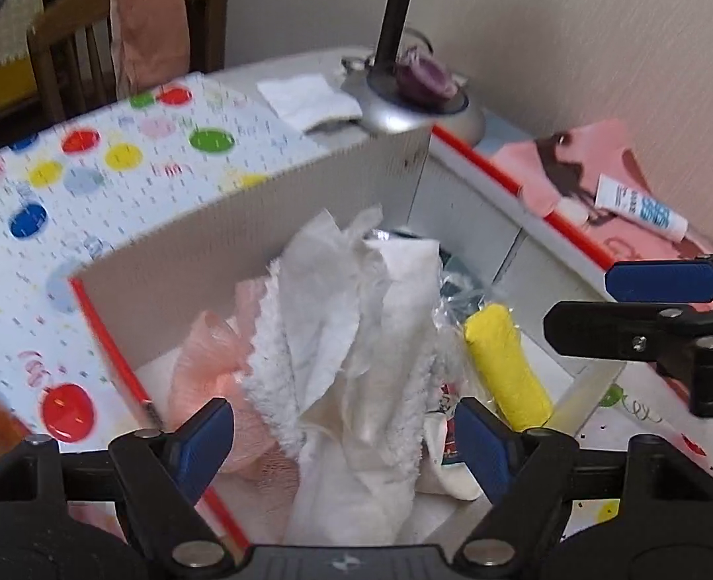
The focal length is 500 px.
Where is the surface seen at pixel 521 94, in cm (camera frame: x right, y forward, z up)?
(22.3, 60.5, 26.3)

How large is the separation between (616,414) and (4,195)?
556 millimetres

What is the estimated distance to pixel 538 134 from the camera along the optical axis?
619mm

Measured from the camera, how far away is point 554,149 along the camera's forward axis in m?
0.498

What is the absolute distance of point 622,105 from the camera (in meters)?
0.515

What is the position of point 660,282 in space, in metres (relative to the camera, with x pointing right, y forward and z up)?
(0.130, 0.183, 0.003)

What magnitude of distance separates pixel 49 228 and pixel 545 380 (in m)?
0.412

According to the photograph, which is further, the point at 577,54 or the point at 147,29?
the point at 147,29

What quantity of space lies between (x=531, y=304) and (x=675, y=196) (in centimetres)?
35.0

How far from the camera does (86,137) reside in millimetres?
437

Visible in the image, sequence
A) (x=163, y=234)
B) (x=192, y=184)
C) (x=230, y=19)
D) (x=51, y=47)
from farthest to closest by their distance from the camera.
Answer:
(x=230, y=19) > (x=51, y=47) > (x=192, y=184) > (x=163, y=234)

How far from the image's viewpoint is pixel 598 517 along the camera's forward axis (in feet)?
0.907

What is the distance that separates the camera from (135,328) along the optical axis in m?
0.269

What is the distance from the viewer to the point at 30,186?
38.3 centimetres

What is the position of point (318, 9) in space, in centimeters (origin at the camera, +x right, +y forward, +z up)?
(-6.3, 75.4, 48.2)

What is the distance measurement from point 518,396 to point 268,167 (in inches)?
11.91

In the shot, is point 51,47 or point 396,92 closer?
point 396,92

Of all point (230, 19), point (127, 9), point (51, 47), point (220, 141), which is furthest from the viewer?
point (230, 19)

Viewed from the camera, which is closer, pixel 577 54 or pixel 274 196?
pixel 274 196

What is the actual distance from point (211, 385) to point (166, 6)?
0.868 metres

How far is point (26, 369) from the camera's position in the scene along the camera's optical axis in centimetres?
27.8

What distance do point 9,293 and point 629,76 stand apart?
671 mm

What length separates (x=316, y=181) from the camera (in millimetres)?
306
